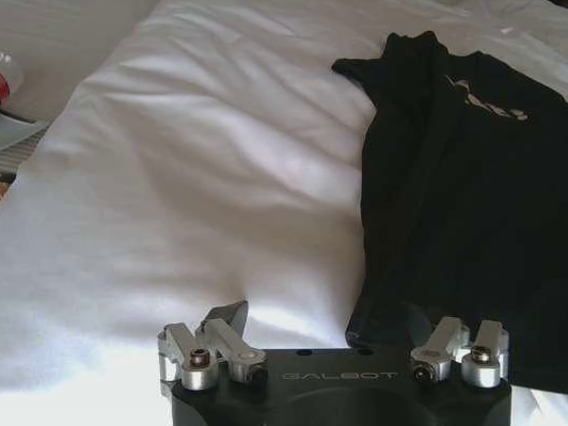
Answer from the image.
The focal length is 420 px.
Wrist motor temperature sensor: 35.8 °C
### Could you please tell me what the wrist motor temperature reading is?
It is 35.8 °C.

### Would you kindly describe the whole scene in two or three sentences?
A dark garment with a small light-coloured design lies on a rumpled white sheet, towards the right of the view. A two-fingered gripper with metal linkages is at the bottom, and a few partly visible items sit at the left edge.

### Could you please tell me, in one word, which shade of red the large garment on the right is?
Black

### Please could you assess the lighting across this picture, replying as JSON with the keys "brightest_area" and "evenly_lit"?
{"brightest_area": "lower left", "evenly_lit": false}

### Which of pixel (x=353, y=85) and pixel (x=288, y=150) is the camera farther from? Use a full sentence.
Between pixel (x=288, y=150) and pixel (x=353, y=85), the one that lies farther from the camera is pixel (x=353, y=85).

